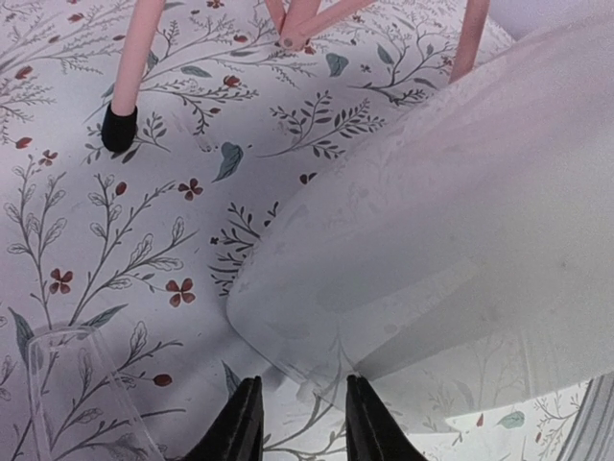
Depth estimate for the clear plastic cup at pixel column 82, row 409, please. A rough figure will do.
0.11 metres
